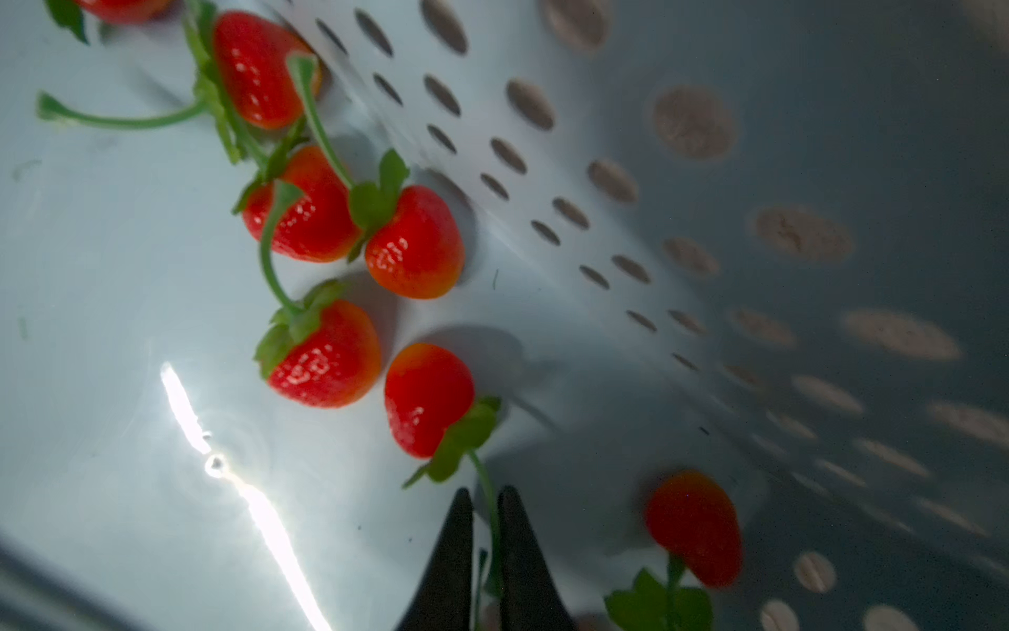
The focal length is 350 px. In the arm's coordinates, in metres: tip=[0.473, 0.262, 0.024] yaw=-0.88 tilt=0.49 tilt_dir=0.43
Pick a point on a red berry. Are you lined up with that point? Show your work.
Red berry: pixel (429, 379)
Going straight down, the gripper lands at: (491, 502)
Offset right in the picture ~ -0.017 m
Offset up in the picture ~ 0.034 m
Picture right, in the arm's axes = (cos(yaw), sin(yaw)) = (cos(-0.88), sin(-0.88)) = (0.637, -0.771)
Picture up, in the arm's axes = (-sin(yaw), cos(yaw)) = (0.771, 0.637)
Move = offset right * picture right + offset up * picture up = -0.017 * (0.637, -0.771) + 0.034 * (0.771, 0.637) = (0.015, 0.035) m
Target = tip + move = (0.473, 0.262) + (0.015, 0.035) = (0.488, 0.297) m
Distance to move = sqrt(0.015**2 + 0.035**2) = 0.038 m
Lined up (within 0.02 m)? 0.038 >= 0.02, so no
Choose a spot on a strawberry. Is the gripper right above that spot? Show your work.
Strawberry: pixel (254, 44)
Going straight down, the gripper lands at: (491, 502)
Offset right in the picture ~ -0.057 m
Offset up in the picture ~ 0.104 m
Picture right, in the arm's axes = (cos(yaw), sin(yaw)) = (cos(-0.88), sin(-0.88)) = (0.637, -0.771)
Picture up, in the arm's axes = (-sin(yaw), cos(yaw)) = (0.771, 0.637)
Move = offset right * picture right + offset up * picture up = -0.057 * (0.637, -0.771) + 0.104 * (0.771, 0.637) = (0.044, 0.110) m
Target = tip + move = (0.473, 0.262) + (0.044, 0.110) = (0.517, 0.372) m
Distance to move = sqrt(0.044**2 + 0.110**2) = 0.118 m
Lined up (within 0.02 m)? 0.118 >= 0.02, so no
